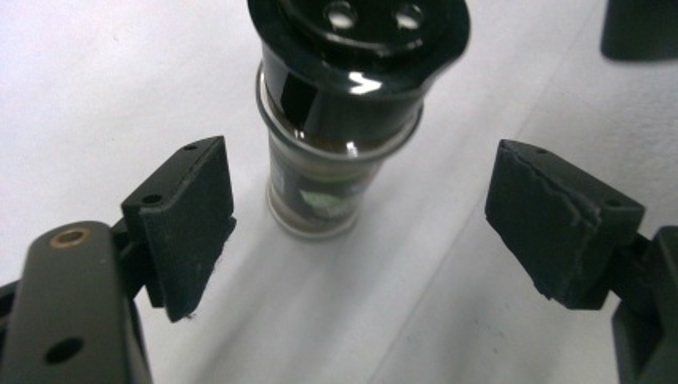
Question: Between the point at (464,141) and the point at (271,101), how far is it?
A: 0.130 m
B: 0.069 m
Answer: A

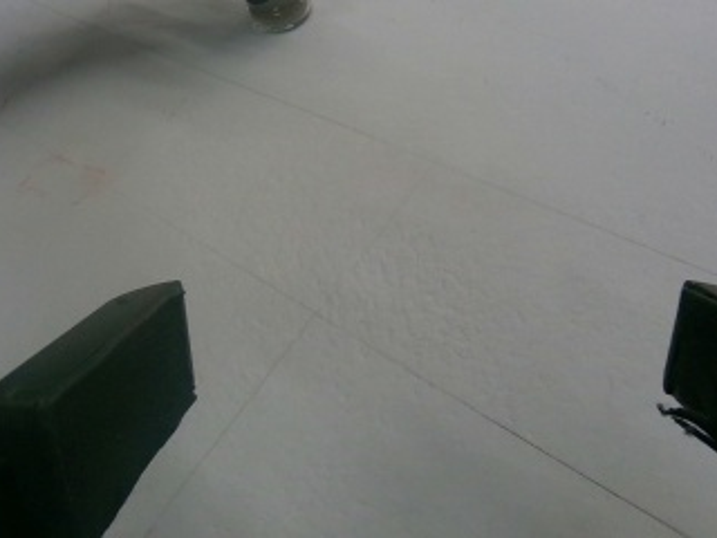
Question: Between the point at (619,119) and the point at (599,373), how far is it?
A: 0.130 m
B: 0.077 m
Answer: A

